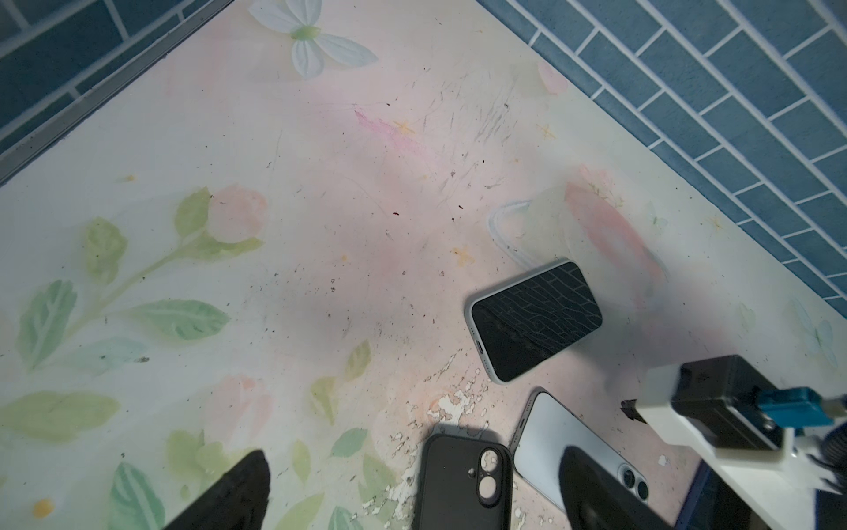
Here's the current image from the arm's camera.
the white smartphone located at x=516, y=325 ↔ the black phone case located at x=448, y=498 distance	142 mm
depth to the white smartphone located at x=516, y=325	273 mm
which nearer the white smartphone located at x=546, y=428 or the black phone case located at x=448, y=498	the black phone case
